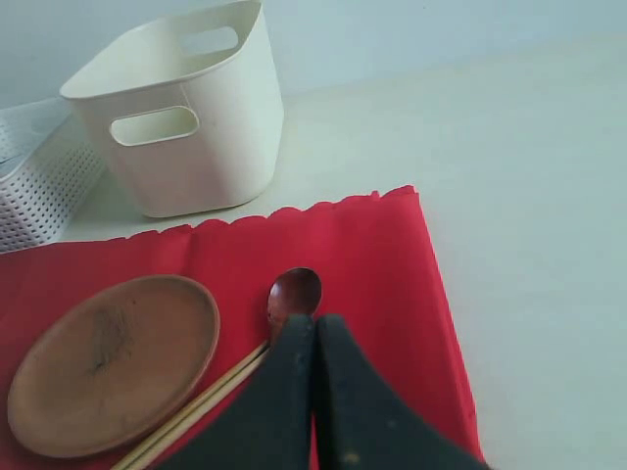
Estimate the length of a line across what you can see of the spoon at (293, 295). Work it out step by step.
True span ≈ 4.6 cm
Opposite edges: (268, 315), (318, 278)
Span in pixels = √((318 − 268)² + (315 − 278)²) = 62 px
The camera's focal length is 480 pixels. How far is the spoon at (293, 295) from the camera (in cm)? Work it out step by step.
Depth = focal length × true span / span in pixels = 480 × 4.6 / 62 = 35.6 cm
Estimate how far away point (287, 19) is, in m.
0.63
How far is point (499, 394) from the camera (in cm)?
27.6
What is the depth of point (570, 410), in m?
0.26
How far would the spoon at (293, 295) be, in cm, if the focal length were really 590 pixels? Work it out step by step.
Depth = focal length × true span / span in pixels = 590 × 4.6 / 62 = 43.8 cm
